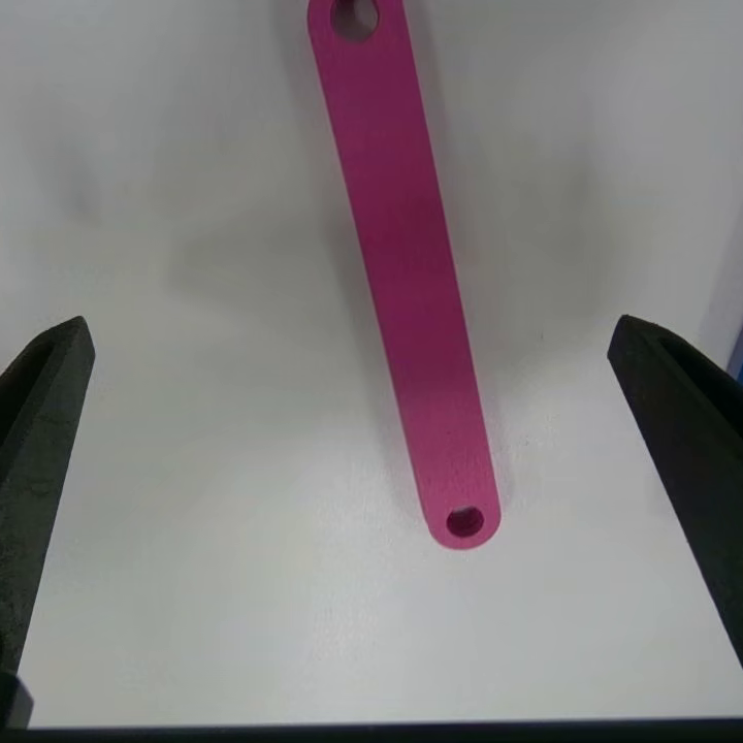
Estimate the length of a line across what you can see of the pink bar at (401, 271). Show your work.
Physical size ≈ 1.8 cm
Edge pixels: (368, 278), (453, 262)
Apparent size = √((453 - 368)² + (278 - 262)²) = 86 px
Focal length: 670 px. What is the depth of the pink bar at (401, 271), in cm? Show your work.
Depth = focal length × physical size / apparent size = 670 × 1.8 / 86 = 14.0 cm
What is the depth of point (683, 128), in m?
0.134
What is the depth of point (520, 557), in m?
0.170
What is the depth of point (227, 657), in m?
0.180
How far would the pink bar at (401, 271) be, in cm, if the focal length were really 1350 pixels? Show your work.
Depth = focal length × physical size / apparent size = 1350 × 1.8 / 86 = 28.3 cm
